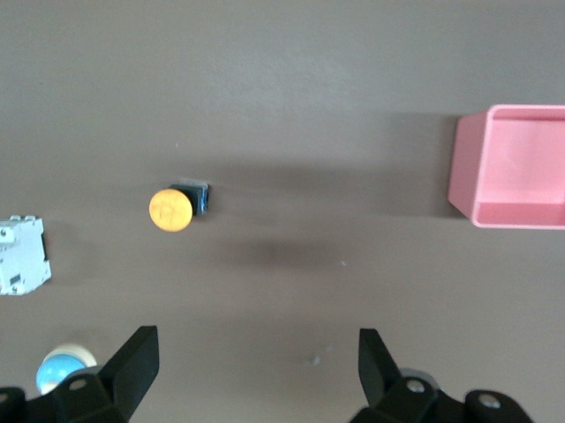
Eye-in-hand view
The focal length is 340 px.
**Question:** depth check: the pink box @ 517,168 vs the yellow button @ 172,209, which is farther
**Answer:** The pink box.

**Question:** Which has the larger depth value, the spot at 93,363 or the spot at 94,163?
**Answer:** The spot at 93,363.

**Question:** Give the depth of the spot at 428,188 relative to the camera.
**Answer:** 37.4 centimetres.

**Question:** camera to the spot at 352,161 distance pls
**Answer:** 36.9 centimetres.

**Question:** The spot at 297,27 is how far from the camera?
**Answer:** 33.8 centimetres.

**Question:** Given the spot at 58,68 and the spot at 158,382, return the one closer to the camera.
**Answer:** The spot at 58,68.

